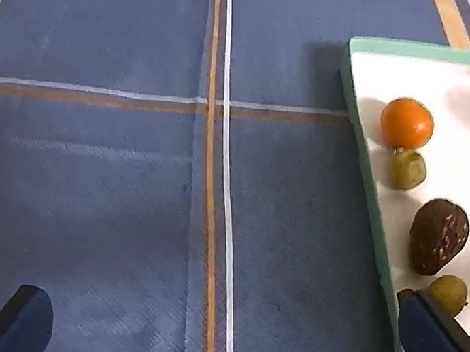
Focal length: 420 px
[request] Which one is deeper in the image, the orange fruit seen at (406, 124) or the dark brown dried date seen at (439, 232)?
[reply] The orange fruit is further.
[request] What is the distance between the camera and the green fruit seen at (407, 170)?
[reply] Close to 22.5cm.
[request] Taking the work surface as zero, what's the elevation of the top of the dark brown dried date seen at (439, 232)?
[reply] It reaches 3.0cm.
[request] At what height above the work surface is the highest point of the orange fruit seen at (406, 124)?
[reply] Its top is 2.9cm up.
